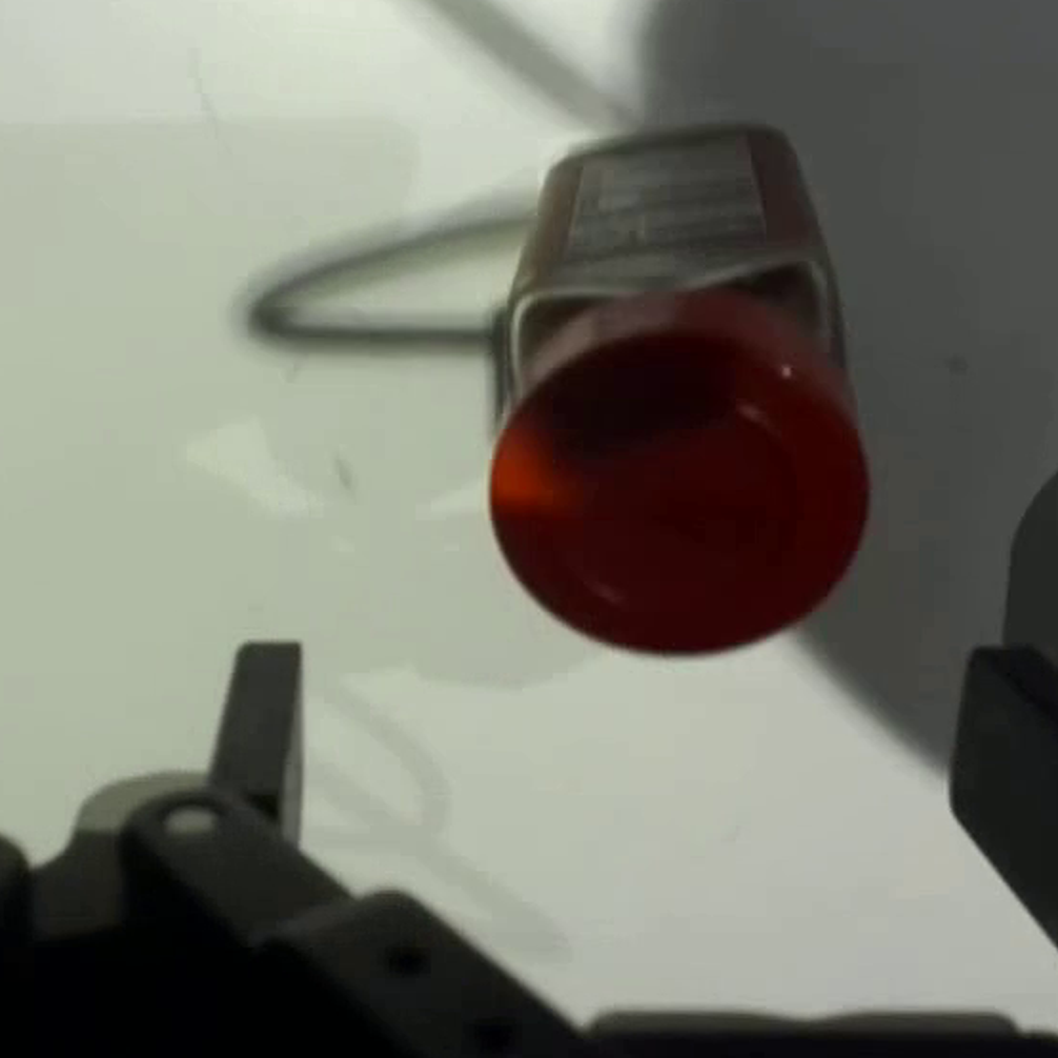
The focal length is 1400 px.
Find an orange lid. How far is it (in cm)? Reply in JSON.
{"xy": [679, 473], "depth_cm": 15.9}
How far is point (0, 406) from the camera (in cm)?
30.4
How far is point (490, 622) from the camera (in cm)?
30.4
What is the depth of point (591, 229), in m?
0.20
